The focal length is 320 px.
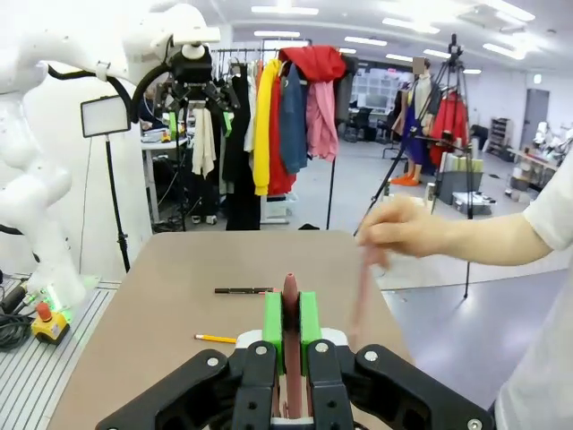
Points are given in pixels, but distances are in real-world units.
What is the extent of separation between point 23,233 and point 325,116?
162.2cm

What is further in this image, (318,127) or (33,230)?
(318,127)

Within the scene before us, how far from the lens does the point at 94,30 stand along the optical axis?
1.816ft

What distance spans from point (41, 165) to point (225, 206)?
2.723m

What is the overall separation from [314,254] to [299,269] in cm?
7.8

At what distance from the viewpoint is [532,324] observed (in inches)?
69.12

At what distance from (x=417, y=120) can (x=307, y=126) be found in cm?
255.9

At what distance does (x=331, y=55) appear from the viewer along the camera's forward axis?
171.2 centimetres

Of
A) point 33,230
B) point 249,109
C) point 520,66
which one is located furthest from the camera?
point 520,66

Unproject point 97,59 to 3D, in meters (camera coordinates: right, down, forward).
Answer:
(-0.435, -0.380, 0.589)

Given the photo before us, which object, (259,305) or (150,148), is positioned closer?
(259,305)

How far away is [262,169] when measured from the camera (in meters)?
1.789

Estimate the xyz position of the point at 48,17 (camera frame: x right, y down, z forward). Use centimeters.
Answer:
(-52.9, -46.2, 47.0)

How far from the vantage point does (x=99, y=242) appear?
1.799 meters

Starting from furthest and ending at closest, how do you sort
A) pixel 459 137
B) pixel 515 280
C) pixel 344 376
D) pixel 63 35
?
pixel 459 137, pixel 515 280, pixel 63 35, pixel 344 376

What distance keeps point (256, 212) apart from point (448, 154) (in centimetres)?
264.3

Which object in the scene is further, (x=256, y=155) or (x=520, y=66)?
(x=520, y=66)

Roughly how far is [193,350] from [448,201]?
3.823 m

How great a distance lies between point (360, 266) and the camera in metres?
0.793

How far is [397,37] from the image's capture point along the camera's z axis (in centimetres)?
489.8

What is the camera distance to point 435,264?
2474 millimetres

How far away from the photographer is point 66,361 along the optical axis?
0.609 m

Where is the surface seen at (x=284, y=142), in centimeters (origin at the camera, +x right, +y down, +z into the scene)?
(-1.5, -46.4, 179.8)
